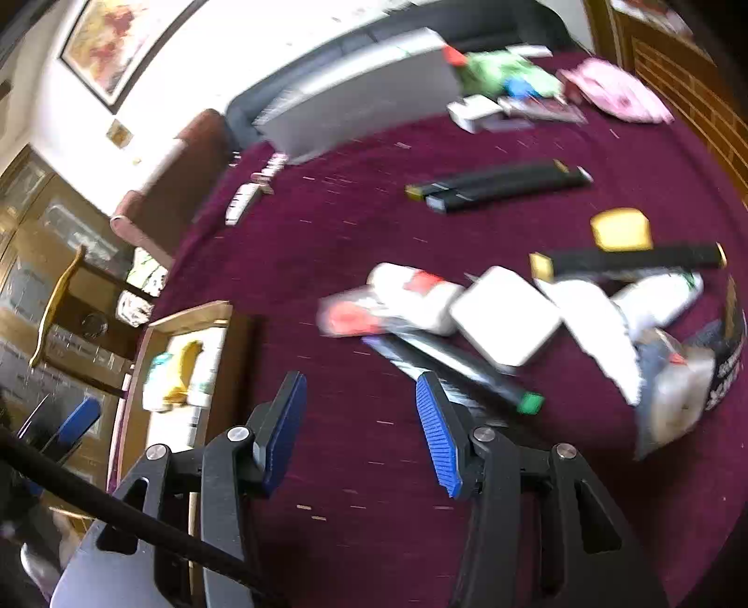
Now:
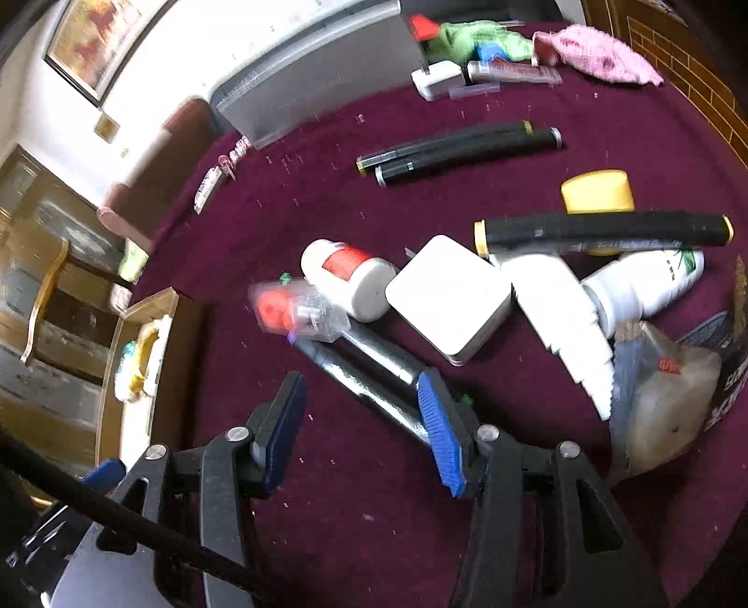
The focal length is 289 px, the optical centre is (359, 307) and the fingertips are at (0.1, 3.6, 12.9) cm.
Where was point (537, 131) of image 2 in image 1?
[570, 172]
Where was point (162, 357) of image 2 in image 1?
[215, 368]
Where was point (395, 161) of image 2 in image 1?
[447, 192]
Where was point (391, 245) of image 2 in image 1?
[450, 269]
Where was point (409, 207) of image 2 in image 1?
[463, 235]
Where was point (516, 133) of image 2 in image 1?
[551, 173]
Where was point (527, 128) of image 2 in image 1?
[561, 169]
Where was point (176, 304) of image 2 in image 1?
[229, 317]
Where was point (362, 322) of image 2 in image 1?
[439, 335]
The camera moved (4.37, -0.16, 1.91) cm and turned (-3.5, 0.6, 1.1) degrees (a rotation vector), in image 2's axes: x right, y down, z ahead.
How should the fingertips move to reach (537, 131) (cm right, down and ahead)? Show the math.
In image 1: (570, 172)
Lens distortion: too large to triangulate
Depth ≈ 14.7 cm
Right of the camera ≈ 12.6 cm
Down from the camera ≈ -12.4 cm
From the fingertips = (right, down, depth) − fingertips = (12.6, -12.4, 14.7) − (0.1, 3.6, 12.9) = (12.5, -16.0, 1.8) cm
Between the fingers? no
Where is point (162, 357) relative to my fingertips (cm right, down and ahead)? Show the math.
In image 1: (215, 368)
Lens distortion: too large to triangulate
Depth ≈ 20.7 cm
Right of the camera ≈ -17.3 cm
Down from the camera ≈ 4.4 cm
From the fingertips = (right, down, depth) − fingertips = (-17.3, 4.4, 20.7) − (0.1, 3.6, 12.9) = (-17.4, 0.8, 7.8) cm
Between the fingers? no
